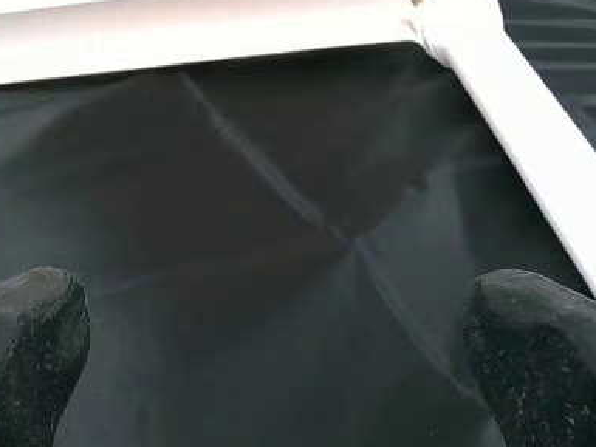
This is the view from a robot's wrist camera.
Query: Could you estimate how far point [319, 302] is from the camera? I need it in inches.
Result: ~9.9 inches.
Query: Could you estimate how far point [438, 293] is from the camera? I need it in inches.
Result: ~10.0 inches.
Query: Could you estimate how far point [522, 163] is from the camera? I need it in inches.
Result: ~11.6 inches.
Query: Could you estimate how far point [451, 84] is from the camera? I need it in inches.
Result: ~15.8 inches.
